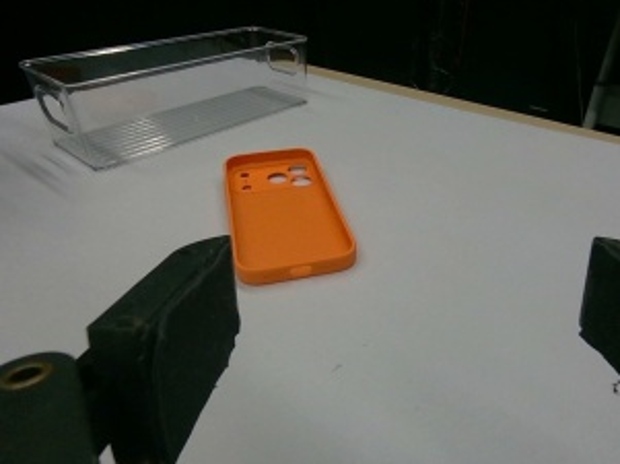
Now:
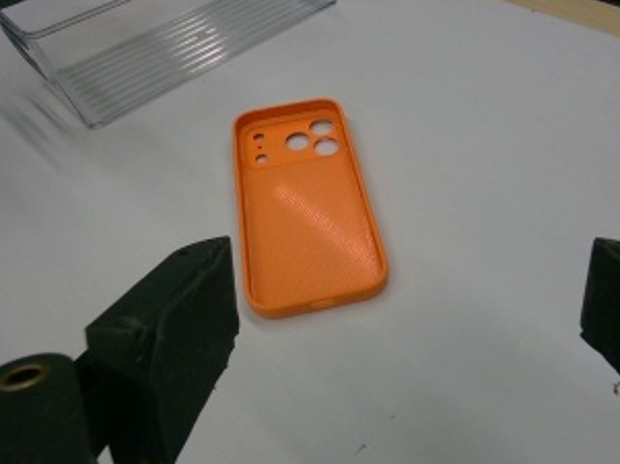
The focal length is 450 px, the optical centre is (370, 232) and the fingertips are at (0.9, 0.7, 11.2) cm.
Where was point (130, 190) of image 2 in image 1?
[130, 210]
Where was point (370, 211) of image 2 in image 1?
[341, 216]
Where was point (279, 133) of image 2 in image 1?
[262, 172]
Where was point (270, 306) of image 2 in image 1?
[254, 268]
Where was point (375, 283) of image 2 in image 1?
[346, 254]
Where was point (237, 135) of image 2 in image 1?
[228, 171]
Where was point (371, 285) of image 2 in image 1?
[342, 255]
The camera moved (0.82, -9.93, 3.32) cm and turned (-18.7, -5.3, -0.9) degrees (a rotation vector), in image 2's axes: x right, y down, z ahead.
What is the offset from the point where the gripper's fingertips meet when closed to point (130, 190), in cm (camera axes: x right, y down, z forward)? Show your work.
In image 1: (130, 210)
Lens distortion: small
Without the rotation = (130, 210) rotated by (18.7, 5.3, 0.9) degrees = (168, 56)
Shift in y = 56 − 190 = -134 px
Pixels from centre = 56 − 232 = -176 px
Depth = (focal length × move down − pixels from centre × move ahead) ÷ shift = (450 × (-9.93) − (-176) × 3.32) ÷ (-134) = (-4468.5 − (-584.32)) ÷ (-134) = -3884.18 ÷ (-134) = 29.0 cm
Right of the camera = (x − centre x) × depth ÷ focal length = (130 − 370) × 29.0 ÷ 450 = -15.5 cm
Down from the camera = (y − centre y) × depth ÷ focal length = (190 − 232) × 29.0 ÷ 450 = -2.7 cm
Offset = (right, down, depth) − fingertips = (-15.5, -2.7, 29.0) − (0.9, 0.7, 11.2) = (-16.4, -3.4, 17.8) cm
Is that point where the fingertips would close? no
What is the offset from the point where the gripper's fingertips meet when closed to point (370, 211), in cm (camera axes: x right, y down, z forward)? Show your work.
In image 1: (341, 216)
Lens distortion: small
Without the rotation = (341, 216) rotated by (18.7, 5.3, 0.9) degrees = (384, 62)
Shift in y = 62 − 211 = -149 px
Pixels from centre = 62 − 232 = -170 px
Depth = (focal length × move down − pixels from centre × move ahead) ÷ shift = (450 × (-9.93) − (-170) × 3.32) ÷ (-149) = (-4468.5 − (-564.4)) ÷ (-149) = -3904.1 ÷ (-149) = 26.2 cm
Right of the camera = (x − centre x) × depth ÷ focal length = (370 − 370) × 26.2 ÷ 450 = 0.0 cm
Down from the camera = (y − centre y) × depth ÷ focal length = (211 − 232) × 26.2 ÷ 450 = -1.2 cm
Offset = (right, down, depth) − fingertips = (0.0, -1.2, 26.2) − (0.9, 0.7, 11.2) = (-0.9, -1.9, 15.0) cm
Is that point where the fingertips would close? no
